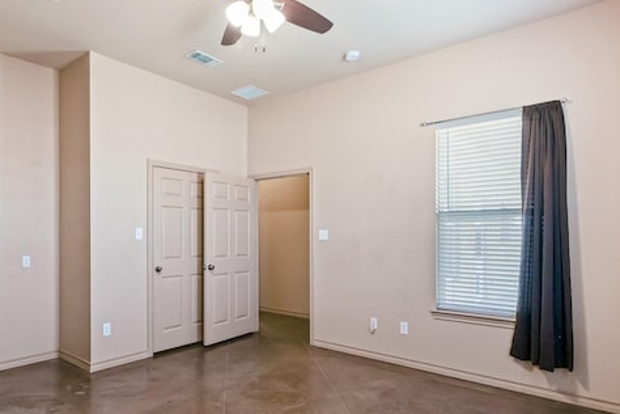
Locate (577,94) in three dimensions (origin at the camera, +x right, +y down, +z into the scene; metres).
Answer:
(2.02, -0.85, 3.39)

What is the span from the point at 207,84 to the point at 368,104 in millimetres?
1832

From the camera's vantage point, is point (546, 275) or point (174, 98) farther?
point (174, 98)

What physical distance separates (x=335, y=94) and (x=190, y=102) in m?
1.69

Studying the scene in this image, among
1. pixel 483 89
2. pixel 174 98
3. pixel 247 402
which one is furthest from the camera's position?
pixel 174 98

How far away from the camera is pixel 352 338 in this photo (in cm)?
442

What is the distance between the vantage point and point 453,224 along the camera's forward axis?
155 inches

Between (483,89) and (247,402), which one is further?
(483,89)

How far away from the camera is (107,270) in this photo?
12.4 feet

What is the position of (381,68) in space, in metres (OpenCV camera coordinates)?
(0.72, -1.42, 4.38)

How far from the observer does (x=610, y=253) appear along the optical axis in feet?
10.6

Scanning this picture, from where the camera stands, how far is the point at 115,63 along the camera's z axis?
3.94 metres

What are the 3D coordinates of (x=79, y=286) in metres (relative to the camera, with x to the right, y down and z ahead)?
(-2.27, 0.78, 3.77)

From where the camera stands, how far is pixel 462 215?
12.8 feet

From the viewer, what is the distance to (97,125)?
377 cm

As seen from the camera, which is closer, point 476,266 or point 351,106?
point 476,266

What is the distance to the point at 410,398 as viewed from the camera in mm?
3275

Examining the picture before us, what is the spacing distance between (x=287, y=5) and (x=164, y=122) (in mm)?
2393

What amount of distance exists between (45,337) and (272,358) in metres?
2.35

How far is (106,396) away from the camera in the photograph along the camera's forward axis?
121 inches

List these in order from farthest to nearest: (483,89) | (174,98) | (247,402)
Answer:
(174,98) → (483,89) → (247,402)

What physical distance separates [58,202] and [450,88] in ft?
13.3

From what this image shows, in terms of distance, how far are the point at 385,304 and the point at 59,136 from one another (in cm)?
381
